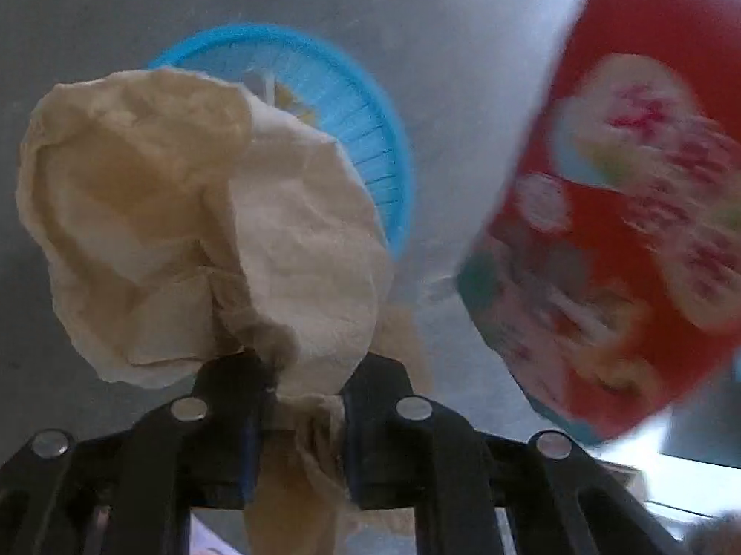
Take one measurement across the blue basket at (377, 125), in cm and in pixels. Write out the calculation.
Actual size ≈ 21.2 cm
Edges: (208, 29), (413, 188)
Size in pixels = √((413 - 208)² + (188 - 29)²) = 259 px
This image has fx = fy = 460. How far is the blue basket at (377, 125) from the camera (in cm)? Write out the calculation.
Depth = focal length · actual size / size in pixels = 460 · 21.2 / 259 = 37.7 cm
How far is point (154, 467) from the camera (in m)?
0.060
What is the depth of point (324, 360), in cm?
8.6
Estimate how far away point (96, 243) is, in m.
0.084
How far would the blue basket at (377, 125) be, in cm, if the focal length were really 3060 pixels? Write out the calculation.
Depth = focal length · actual size / size in pixels = 3060 · 21.2 / 259 = 250.5 cm
